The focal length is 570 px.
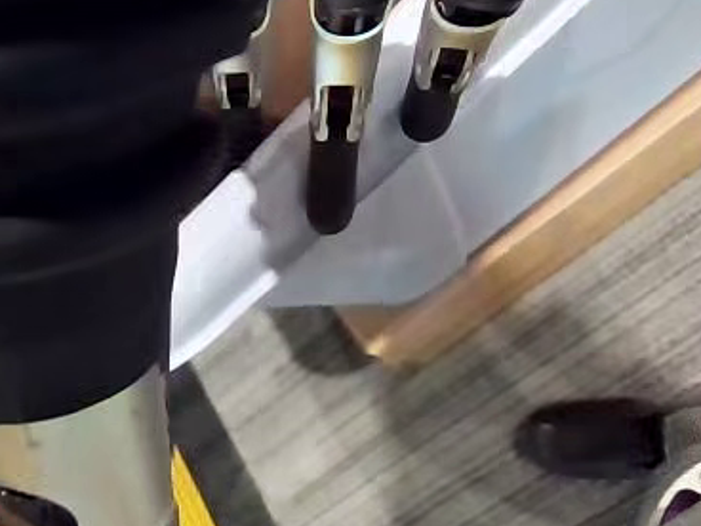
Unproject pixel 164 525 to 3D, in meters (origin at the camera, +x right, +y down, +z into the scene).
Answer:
(-0.026, 0.037, 0.076)

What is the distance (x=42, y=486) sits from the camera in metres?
0.063

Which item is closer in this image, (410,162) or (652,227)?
(410,162)

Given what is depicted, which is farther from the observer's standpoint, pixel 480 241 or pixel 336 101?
pixel 480 241

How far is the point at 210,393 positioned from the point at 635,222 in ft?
1.620

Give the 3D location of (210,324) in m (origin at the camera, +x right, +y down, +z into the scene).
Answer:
(-0.042, 0.018, 0.169)

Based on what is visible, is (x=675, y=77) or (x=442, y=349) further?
(x=442, y=349)

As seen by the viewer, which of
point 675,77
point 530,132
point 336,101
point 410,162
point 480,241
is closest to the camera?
point 336,101

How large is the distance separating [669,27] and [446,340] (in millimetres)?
368

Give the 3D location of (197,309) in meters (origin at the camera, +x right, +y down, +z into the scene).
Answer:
(-0.044, 0.013, 0.161)

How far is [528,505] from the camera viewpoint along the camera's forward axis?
58.3 cm

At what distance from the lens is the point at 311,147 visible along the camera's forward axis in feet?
0.470

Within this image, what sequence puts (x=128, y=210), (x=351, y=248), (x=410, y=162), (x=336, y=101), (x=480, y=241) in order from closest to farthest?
(x=128, y=210) < (x=336, y=101) < (x=410, y=162) < (x=351, y=248) < (x=480, y=241)

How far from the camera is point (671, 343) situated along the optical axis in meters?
0.574

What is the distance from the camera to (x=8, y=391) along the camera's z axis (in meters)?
0.056

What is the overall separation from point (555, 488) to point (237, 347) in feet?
1.214

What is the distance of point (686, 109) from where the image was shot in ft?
1.291

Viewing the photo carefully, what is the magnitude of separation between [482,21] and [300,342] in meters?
0.593

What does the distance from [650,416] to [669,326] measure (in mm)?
82

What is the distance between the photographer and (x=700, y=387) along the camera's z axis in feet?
1.843

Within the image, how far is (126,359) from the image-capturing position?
0.061 meters

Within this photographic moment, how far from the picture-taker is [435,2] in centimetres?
11.5

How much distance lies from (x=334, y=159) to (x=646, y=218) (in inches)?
21.01
